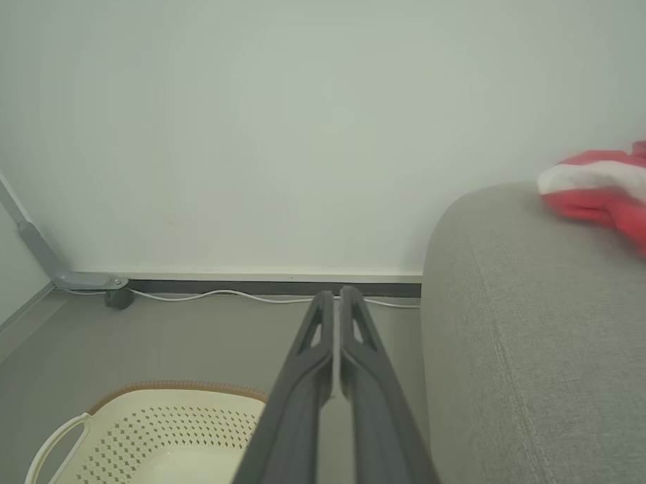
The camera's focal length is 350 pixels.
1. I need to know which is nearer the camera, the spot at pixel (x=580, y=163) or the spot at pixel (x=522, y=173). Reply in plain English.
The spot at pixel (x=580, y=163).
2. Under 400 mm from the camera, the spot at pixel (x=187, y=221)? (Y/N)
N
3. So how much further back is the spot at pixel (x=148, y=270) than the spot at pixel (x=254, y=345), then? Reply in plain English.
Around 180 mm deeper.
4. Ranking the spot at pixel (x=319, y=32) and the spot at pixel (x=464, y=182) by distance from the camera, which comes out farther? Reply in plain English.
The spot at pixel (x=464, y=182) is the farther one.
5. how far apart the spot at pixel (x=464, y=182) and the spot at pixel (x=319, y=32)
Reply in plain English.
The distance is about 370 mm.
